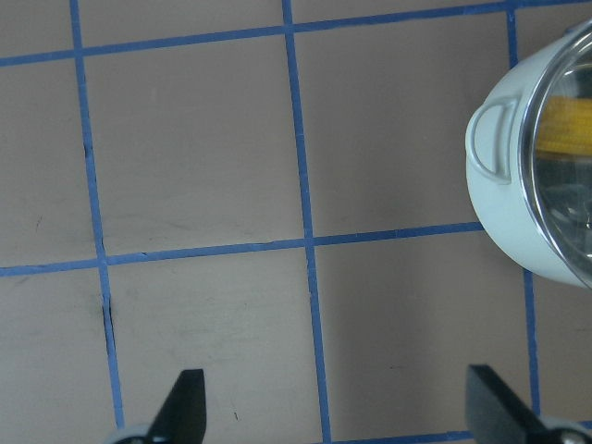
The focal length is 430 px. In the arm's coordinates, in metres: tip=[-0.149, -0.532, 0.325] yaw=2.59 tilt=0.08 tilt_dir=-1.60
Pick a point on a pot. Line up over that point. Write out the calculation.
Pot: at (529, 133)
Spot straight below the gripper: (321, 265)
Gap right in the image ≈ 0.165 m
Gap up in the image ≈ 0.121 m
Image right, in the arm's axes = (cos(yaw), sin(yaw)) = (cos(2.59), sin(2.59)) = (-0.852, 0.524)
Image up, in the arm's axes = (-sin(yaw), cos(yaw)) = (-0.524, -0.852)
Move = gap right × image right + gap up × image up = 0.165 × (-0.852, 0.524) + 0.121 × (-0.524, -0.852) = (-0.204, -0.017) m
Goal = tip + move = (-0.149, -0.532) + (-0.204, -0.017) = (-0.353, -0.549) m
Distance to move = √((-0.204)² + (-0.017)²) = 0.205 m
Lined up before moving (within 0.02 m)? 0.205 ≥ 0.02, so no
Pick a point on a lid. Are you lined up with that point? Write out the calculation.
Lid: at (556, 159)
Spot straight below the gripper: (321, 265)
Gap right in the image ≈ 0.223 m
Gap up in the image ≈ 0.108 m
Image right, in the arm's axes = (cos(yaw), sin(yaw)) = (cos(2.59), sin(2.59)) = (-0.852, 0.524)
Image up, in the arm's axes = (-sin(yaw), cos(yaw)) = (-0.524, -0.852)
Move = gap right × image right + gap up × image up = 0.223 × (-0.852, 0.524) + 0.108 × (-0.524, -0.852) = (-0.247, 0.025) m
Goal = tip + move = (-0.149, -0.532) + (-0.247, 0.025) = (-0.396, -0.507) m
Distance to move = √((-0.247)² + 0.025²) = 0.248 m
Lined up (within 0.02 m)? 0.248 ≥ 0.02, so no
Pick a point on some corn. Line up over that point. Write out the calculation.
Corn: at (566, 120)
Spot straight below the gripper: (321, 265)
Gap right in the image ≈ 0.214 m
Gap up in the image ≈ 0.139 m
Image right, in the arm's axes = (cos(yaw), sin(yaw)) = (cos(2.59), sin(2.59)) = (-0.852, 0.524)
Image up, in the arm's axes = (-sin(yaw), cos(yaw)) = (-0.524, -0.852)
Move = gap right × image right + gap up × image up = 0.214 × (-0.852, 0.524) + 0.139 × (-0.524, -0.852) = (-0.255, -0.006) m
Goal = tip + move = (-0.149, -0.532) + (-0.255, -0.006) = (-0.404, -0.538) m
Distance to move = √((-0.255)² + (-0.006)²) = 0.255 m
Lined up before moving (within 0.02 m)? 0.255 ≥ 0.02, so no
